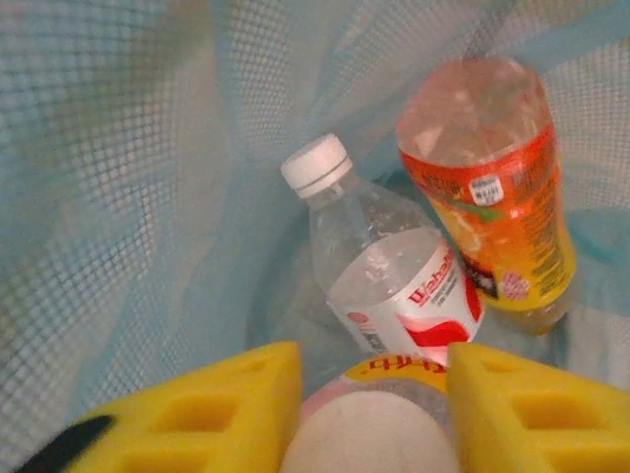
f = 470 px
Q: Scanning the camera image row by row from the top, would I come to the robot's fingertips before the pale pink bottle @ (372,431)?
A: Yes
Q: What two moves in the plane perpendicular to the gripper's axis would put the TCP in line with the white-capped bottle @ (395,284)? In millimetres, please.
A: Right by 11 millimetres / down by 61 millimetres
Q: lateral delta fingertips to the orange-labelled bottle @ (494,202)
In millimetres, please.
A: Right by 48 millimetres
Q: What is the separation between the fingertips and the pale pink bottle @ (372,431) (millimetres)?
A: Around 17 millimetres
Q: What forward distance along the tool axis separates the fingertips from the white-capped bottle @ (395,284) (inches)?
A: Around 4.2 inches
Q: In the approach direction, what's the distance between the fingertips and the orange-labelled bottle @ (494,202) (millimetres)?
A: Around 92 millimetres
